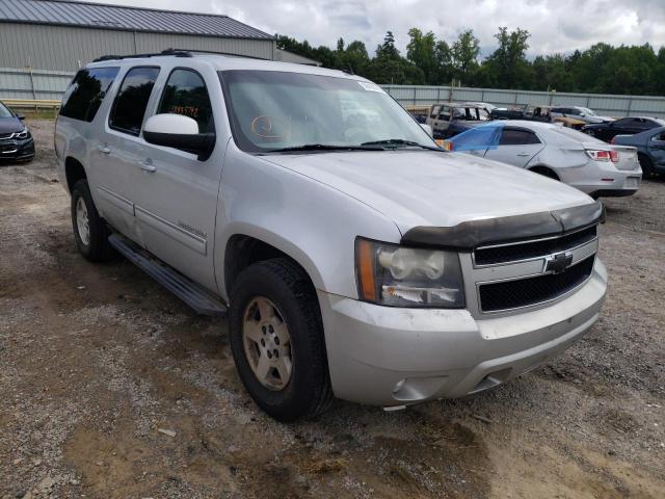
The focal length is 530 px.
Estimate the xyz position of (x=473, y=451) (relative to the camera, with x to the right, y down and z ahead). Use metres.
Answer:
(0.73, 1.05, 2.75)

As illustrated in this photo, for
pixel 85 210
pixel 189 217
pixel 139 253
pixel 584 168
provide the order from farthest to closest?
pixel 584 168 > pixel 85 210 > pixel 139 253 > pixel 189 217

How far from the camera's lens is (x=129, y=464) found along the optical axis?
8.38 feet

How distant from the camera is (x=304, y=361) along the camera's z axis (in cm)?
248

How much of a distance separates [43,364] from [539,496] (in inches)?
120

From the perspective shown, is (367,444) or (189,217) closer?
(367,444)

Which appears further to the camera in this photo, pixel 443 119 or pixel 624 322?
pixel 443 119

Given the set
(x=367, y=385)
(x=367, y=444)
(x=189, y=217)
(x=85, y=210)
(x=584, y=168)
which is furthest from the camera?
(x=584, y=168)

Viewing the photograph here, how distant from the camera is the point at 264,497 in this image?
2.38 metres

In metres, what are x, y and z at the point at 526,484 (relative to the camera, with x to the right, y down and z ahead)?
(0.92, 1.12, 2.53)

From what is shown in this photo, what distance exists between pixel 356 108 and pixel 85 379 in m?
2.51

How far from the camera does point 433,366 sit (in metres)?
2.22

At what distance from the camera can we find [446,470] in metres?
2.60

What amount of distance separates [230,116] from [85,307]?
2274mm

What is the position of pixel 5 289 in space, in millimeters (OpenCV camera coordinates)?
(-2911, 356, 4727)

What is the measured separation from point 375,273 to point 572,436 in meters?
1.62

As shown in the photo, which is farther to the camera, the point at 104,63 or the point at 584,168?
the point at 584,168

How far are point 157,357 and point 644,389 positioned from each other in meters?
3.23

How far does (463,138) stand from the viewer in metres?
11.1

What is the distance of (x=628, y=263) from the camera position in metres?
6.43

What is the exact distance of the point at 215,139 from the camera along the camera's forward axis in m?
3.12

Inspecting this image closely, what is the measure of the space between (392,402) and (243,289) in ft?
3.22

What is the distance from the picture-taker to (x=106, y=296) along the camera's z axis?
462 cm
